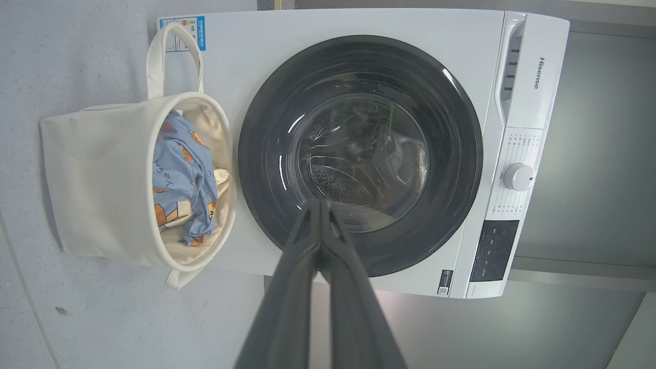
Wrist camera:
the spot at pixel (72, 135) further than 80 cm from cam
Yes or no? No.
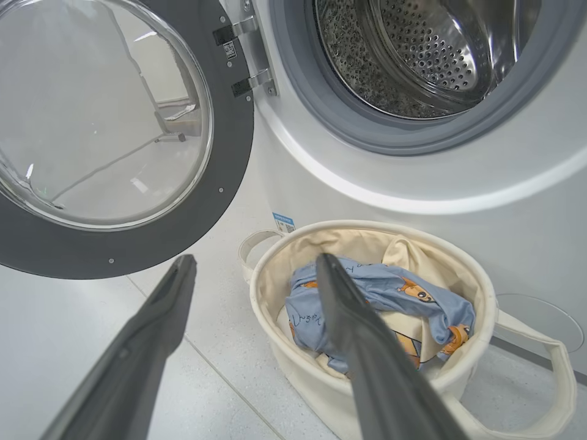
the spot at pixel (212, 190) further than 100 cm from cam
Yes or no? No.
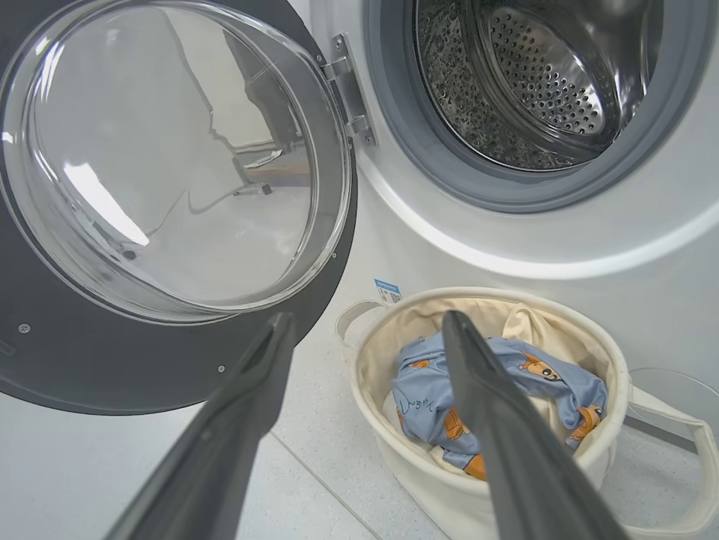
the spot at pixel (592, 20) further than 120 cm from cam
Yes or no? No.
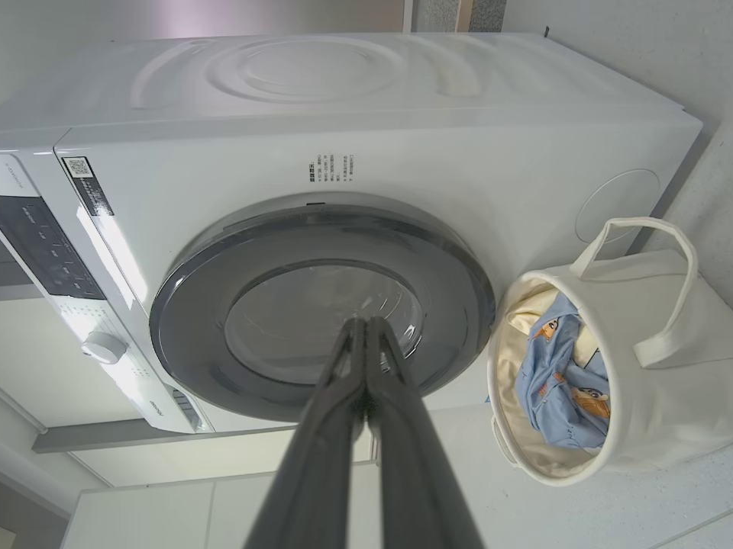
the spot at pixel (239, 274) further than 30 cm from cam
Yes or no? Yes.
